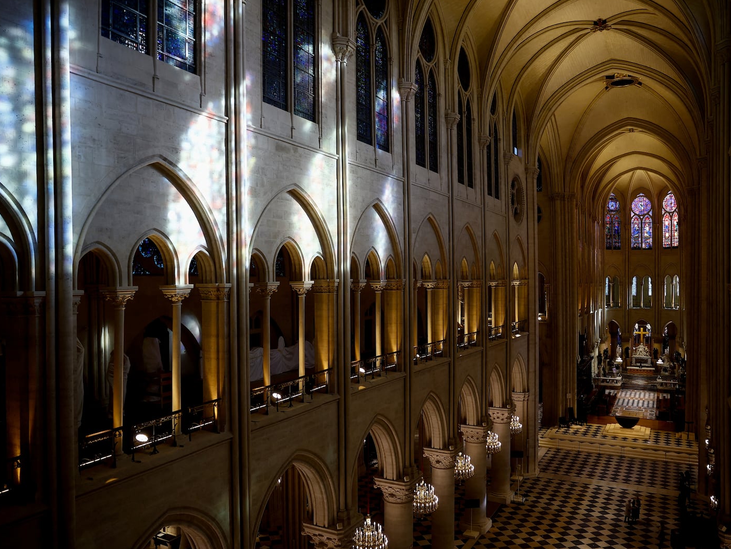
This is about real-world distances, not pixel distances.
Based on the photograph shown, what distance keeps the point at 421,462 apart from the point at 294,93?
16.7 m

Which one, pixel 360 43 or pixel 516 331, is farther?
pixel 516 331

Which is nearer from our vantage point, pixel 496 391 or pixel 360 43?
pixel 360 43

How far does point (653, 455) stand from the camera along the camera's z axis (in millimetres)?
27591

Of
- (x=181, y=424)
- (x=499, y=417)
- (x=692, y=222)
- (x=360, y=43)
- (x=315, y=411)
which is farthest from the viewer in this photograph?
(x=692, y=222)

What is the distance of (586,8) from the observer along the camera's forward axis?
20025mm

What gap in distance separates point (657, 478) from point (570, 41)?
18102 millimetres

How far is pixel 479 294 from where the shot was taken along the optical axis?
67.9 ft

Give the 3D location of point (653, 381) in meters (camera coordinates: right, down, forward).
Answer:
(23.01, 8.54, 47.16)

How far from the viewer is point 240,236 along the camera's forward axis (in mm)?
9723

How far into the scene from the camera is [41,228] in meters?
6.84

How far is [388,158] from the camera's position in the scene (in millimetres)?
14779

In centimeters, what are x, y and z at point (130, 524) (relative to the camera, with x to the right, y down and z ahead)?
(-314, 332, 781)

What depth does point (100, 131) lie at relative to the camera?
7.61 m

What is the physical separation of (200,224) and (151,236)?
86 centimetres

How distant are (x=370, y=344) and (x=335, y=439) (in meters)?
12.8

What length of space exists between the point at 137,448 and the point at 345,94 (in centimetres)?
824

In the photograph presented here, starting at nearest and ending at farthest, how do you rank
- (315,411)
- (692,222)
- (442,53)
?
(315,411)
(442,53)
(692,222)

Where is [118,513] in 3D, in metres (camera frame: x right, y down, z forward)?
(-3.22, 3.12, 7.65)

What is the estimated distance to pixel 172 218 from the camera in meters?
8.81

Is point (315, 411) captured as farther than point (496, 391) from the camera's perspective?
No

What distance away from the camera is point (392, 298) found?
15094 millimetres

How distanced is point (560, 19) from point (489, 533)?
17.7m
